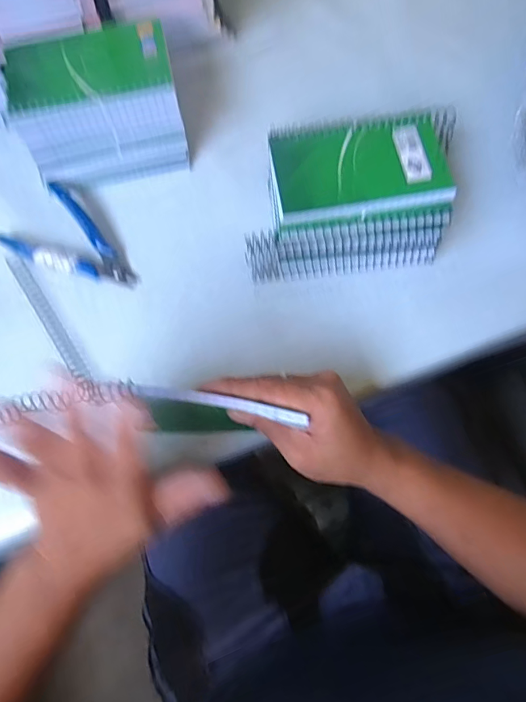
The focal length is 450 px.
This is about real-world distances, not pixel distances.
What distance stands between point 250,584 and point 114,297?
293mm

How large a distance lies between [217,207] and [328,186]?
11.6 centimetres

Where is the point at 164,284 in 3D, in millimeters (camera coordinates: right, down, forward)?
(-85, -57, 391)

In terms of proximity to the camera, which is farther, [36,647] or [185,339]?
[185,339]

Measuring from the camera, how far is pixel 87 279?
0.39 metres

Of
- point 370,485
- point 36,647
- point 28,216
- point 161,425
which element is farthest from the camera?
point 28,216

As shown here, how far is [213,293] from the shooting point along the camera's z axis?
0.39m

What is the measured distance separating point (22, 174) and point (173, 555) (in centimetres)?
40.1

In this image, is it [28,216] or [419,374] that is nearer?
[419,374]

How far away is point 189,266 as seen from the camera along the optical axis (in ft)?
1.30

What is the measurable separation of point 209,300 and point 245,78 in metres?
0.24

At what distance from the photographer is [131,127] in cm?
38.5

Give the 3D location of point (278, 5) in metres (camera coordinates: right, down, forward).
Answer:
(0.017, -0.371, 0.487)

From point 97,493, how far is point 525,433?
855 millimetres

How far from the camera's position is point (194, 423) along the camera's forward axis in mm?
345

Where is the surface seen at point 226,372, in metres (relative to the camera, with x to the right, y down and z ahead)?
(-0.029, 0.017, 0.364)

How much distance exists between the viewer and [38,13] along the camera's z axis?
0.37 meters

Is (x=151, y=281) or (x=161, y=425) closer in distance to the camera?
(x=161, y=425)

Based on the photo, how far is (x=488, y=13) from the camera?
454mm

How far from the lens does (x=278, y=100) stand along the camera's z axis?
45.4 cm

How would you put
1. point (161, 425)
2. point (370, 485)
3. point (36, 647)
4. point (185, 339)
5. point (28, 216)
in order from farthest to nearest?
point (28, 216)
point (185, 339)
point (161, 425)
point (370, 485)
point (36, 647)

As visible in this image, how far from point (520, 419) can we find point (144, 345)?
0.77 meters

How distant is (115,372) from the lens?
365 mm
